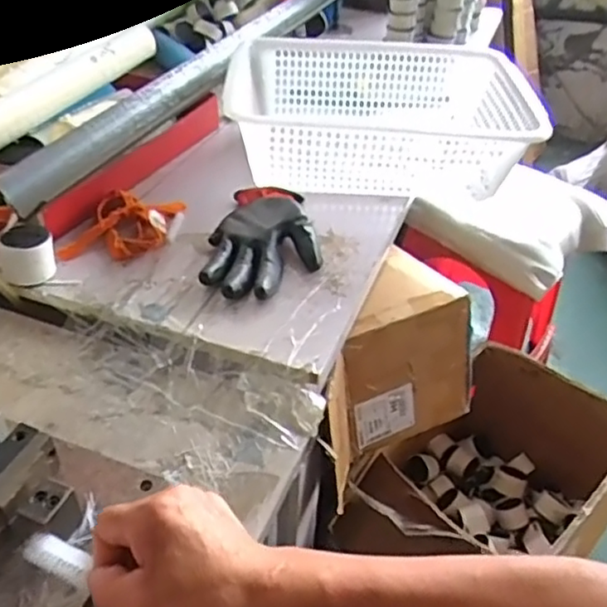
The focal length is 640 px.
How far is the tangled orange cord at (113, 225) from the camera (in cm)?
71.5
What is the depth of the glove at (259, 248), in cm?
70.4
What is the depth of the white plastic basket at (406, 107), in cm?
85.5
